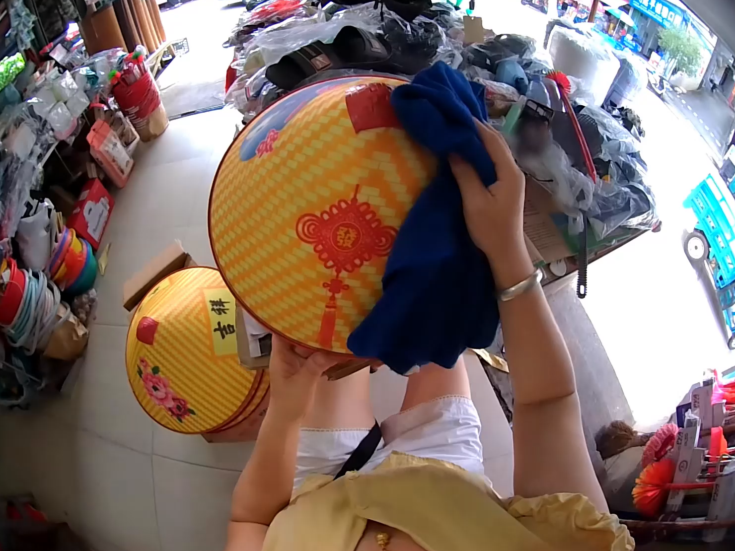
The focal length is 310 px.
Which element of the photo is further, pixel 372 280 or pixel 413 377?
pixel 413 377

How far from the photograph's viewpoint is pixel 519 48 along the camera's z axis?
0.66 m

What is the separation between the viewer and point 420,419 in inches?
22.03

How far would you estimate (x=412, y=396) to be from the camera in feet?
2.23

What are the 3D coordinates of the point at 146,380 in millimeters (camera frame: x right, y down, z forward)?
(-476, 230, 502)

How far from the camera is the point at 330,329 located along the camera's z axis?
0.31 m

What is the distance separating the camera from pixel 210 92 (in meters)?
2.06

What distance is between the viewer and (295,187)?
0.27 meters

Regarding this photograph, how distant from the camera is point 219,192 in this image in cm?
34.4

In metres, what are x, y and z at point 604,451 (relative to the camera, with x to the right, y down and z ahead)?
(1.407, 1.026, 1.147)

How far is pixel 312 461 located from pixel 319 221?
1.403ft

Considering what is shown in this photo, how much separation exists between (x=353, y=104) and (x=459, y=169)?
0.348 ft

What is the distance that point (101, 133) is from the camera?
128.6 cm

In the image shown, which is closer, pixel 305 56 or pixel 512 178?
pixel 512 178

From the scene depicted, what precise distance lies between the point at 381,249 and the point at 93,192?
205.1 centimetres

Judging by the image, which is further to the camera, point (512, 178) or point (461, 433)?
point (461, 433)

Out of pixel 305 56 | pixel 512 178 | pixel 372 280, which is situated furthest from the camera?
pixel 305 56

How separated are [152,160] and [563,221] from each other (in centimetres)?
232.9

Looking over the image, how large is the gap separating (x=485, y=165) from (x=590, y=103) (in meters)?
0.82

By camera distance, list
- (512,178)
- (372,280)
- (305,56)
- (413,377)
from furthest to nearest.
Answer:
1. (413,377)
2. (305,56)
3. (372,280)
4. (512,178)

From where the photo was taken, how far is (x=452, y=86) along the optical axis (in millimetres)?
210

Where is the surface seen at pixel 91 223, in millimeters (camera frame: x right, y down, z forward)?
(-1670, -319, 1257)

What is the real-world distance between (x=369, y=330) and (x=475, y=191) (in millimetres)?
159
